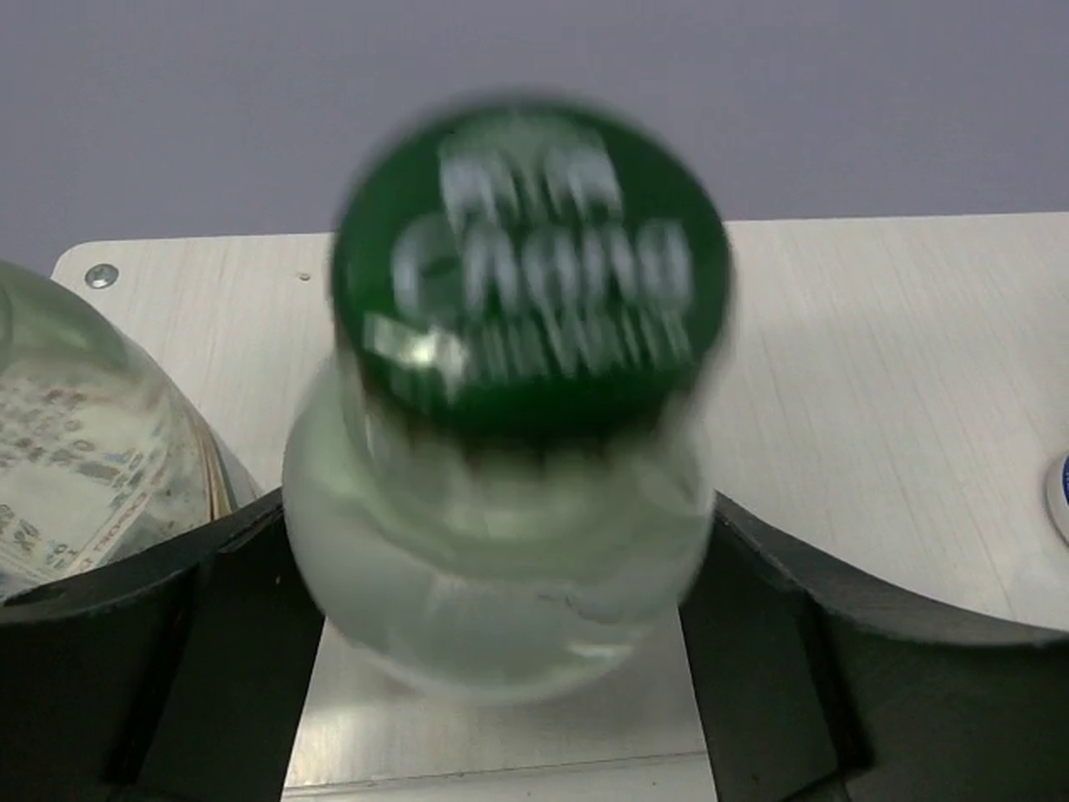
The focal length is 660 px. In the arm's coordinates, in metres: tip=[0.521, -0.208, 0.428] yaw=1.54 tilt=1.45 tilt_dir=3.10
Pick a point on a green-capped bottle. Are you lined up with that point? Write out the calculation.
Green-capped bottle: at (498, 497)
Going straight down, the gripper lands at: (506, 482)
Error right in the image ≈ -0.002 m
Error up in the image ≈ -0.013 m
Image right, in the arm's axes = (cos(yaw), sin(yaw)) = (cos(1.54), sin(1.54)) = (0.031, 1.000)
Image up, in the arm's axes = (-sin(yaw), cos(yaw)) = (-1.000, 0.031)
Move = error right · image right + error up · image up = -0.002 · (0.031, 1.000) + (-0.013) · (-1.000, 0.031) = (0.013, -0.002) m
Goal = tip + move = (0.521, -0.208) + (0.013, -0.002) = (0.534, -0.210) m
Distance to move = √(0.013² + (-0.002)²) = 0.013 m
Lined up (within 0.02 m)? 0.013 < 0.02, so yes
